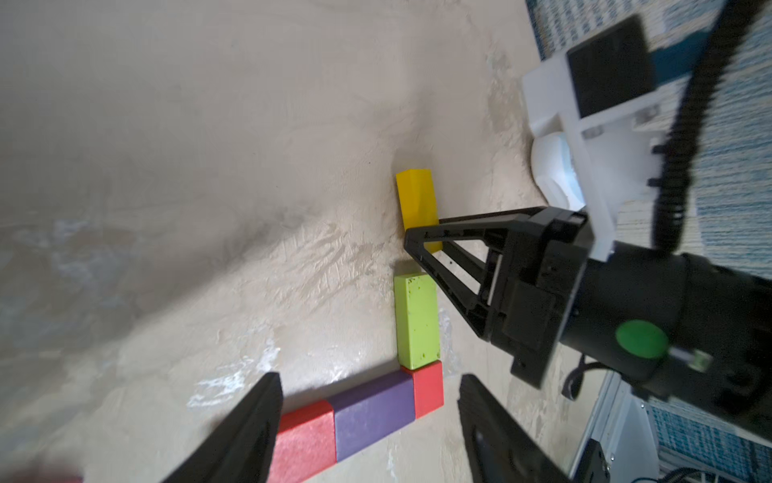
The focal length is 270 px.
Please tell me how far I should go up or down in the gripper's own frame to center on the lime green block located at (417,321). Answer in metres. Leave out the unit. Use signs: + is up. -0.051
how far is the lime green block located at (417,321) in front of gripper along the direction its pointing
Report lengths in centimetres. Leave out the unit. 8.3
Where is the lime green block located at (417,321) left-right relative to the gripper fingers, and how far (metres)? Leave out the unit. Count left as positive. -0.031
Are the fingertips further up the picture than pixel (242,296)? no
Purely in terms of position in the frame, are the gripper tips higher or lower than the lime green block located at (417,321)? lower
